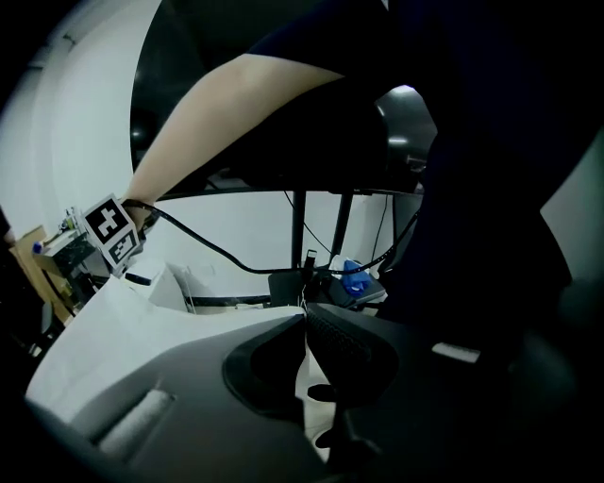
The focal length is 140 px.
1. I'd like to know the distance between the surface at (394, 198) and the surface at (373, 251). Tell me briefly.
distance from the surface at (394, 198) to the surface at (373, 251) is roughly 513 mm
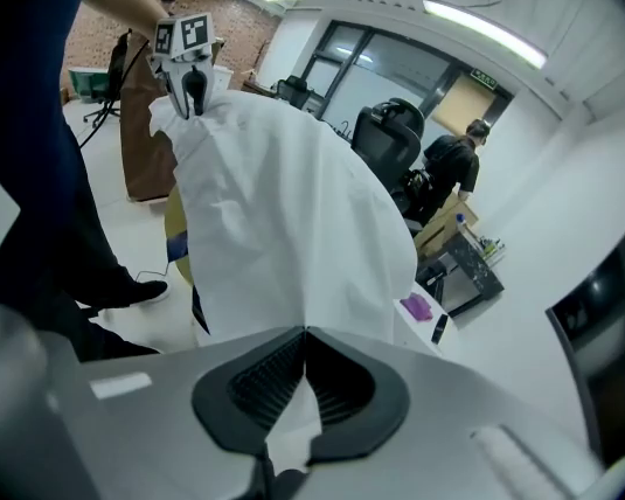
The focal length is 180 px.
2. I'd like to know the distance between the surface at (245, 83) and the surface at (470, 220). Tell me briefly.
distance from the surface at (245, 83) to the surface at (470, 220) is roughly 3922 mm
